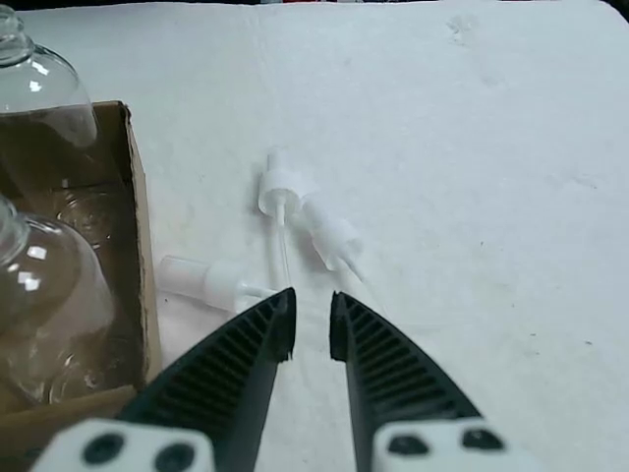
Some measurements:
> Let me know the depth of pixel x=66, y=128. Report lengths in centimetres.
20 cm.
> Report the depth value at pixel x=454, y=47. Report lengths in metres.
0.39 m.
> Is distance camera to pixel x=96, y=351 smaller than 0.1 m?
No.
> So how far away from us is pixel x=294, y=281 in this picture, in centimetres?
24 cm.
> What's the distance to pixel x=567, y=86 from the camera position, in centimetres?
37 cm.
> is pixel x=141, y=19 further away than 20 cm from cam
Yes.
